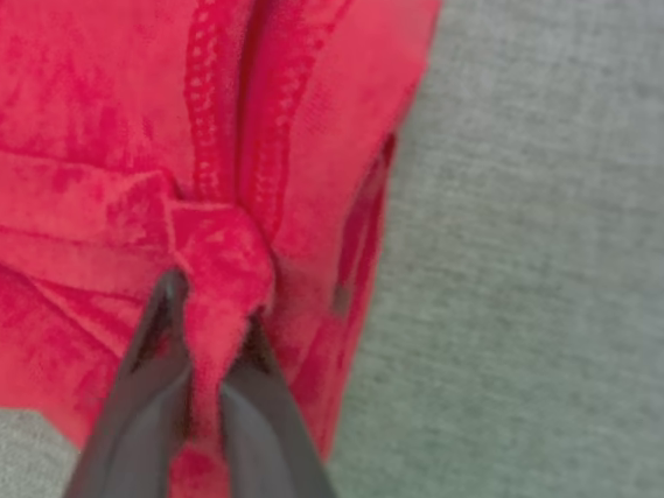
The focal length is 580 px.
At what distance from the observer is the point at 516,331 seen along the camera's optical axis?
0.11m

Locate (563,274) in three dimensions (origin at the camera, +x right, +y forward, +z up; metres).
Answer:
(0.038, 0.108, -0.004)

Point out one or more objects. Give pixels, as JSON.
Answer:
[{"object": "stitched hem", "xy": [261, 70]}]

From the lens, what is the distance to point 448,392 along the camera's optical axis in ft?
0.35

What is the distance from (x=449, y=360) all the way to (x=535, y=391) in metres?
0.01

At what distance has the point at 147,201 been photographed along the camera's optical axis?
9.3 cm

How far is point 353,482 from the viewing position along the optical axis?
104mm

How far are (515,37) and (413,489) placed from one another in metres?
0.08

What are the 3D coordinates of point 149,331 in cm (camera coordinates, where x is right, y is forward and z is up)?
(-2.7, 8.1, -1.2)

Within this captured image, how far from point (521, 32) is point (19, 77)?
0.300 ft

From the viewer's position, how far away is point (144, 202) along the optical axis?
0.306 ft

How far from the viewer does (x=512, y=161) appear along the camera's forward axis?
10.8cm

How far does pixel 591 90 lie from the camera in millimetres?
111

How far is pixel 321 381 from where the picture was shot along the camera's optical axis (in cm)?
10.0
